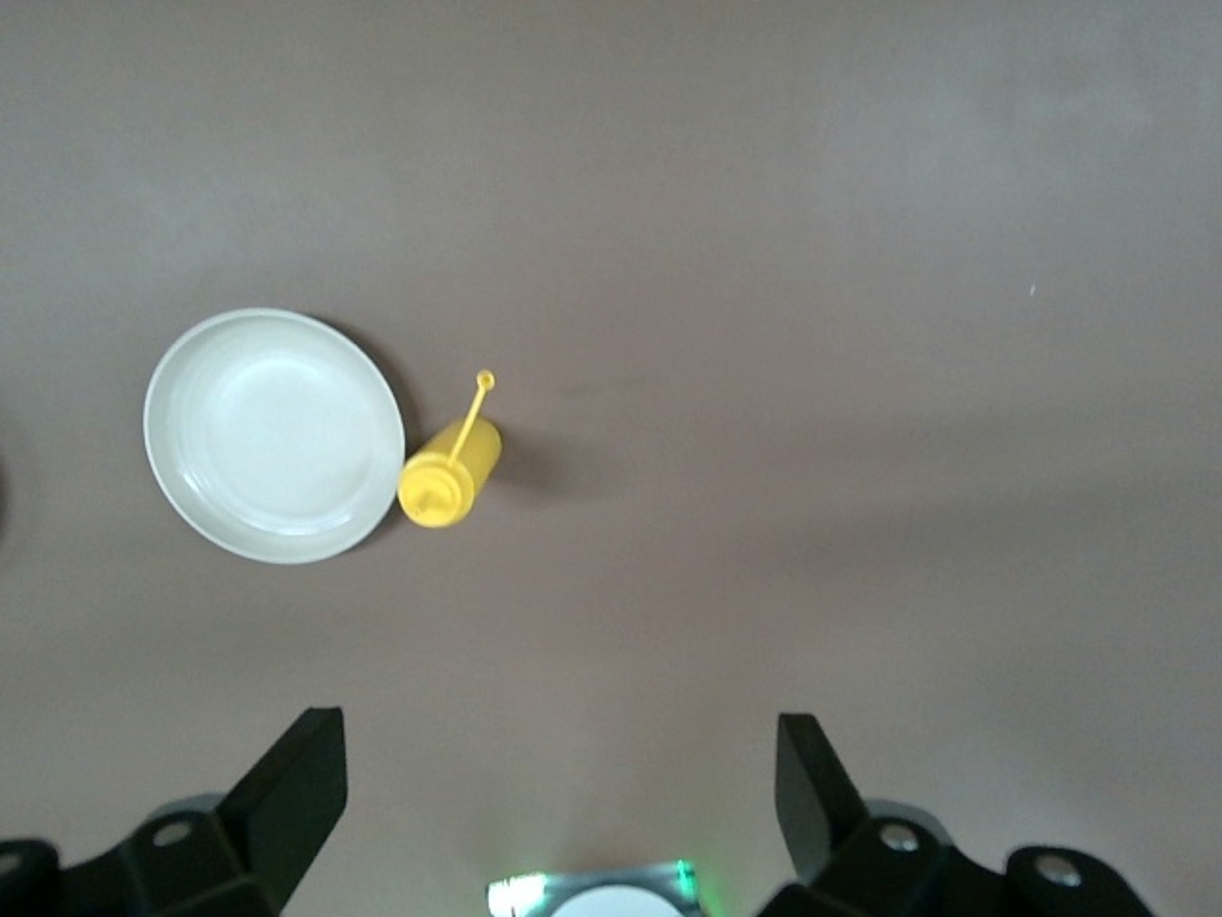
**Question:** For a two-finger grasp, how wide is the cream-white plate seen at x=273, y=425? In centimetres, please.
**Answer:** Around 19.6 centimetres.

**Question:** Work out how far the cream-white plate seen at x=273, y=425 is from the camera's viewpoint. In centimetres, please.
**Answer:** Around 58.0 centimetres.

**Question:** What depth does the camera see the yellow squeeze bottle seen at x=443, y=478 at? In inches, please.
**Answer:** Around 17.5 inches.

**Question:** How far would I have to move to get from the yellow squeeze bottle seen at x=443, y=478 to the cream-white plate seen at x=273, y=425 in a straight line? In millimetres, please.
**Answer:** Around 218 millimetres.

